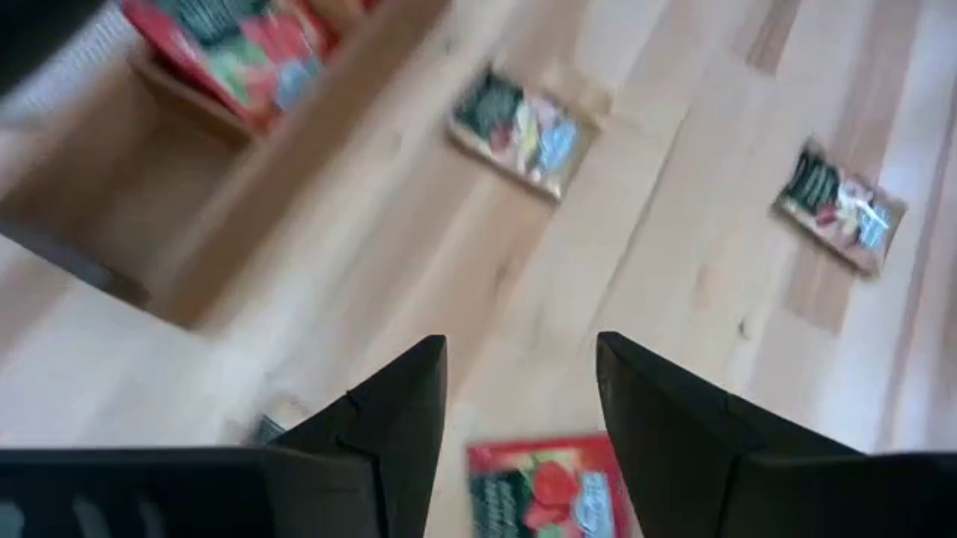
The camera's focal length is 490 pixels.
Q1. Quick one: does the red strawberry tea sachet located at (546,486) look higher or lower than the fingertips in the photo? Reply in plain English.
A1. The red strawberry tea sachet located at (546,486) is lower in the photo.

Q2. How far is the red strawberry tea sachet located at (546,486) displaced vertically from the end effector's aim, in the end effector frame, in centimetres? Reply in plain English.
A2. 11.3 cm down relative to the gripper axis.

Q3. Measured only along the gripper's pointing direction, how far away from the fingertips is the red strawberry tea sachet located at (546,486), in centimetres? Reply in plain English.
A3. I'd say 7.9 cm.

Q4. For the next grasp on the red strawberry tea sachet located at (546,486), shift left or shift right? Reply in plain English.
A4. Easy: right.

